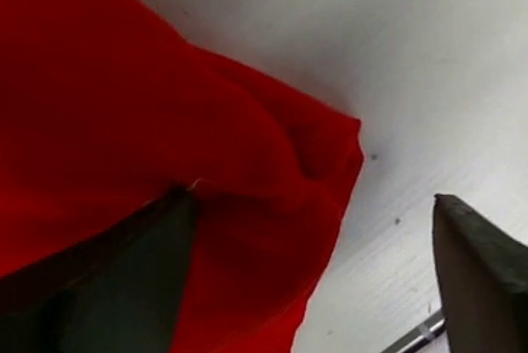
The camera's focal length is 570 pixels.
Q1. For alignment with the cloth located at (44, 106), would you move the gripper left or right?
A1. left

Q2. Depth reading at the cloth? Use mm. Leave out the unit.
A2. 123

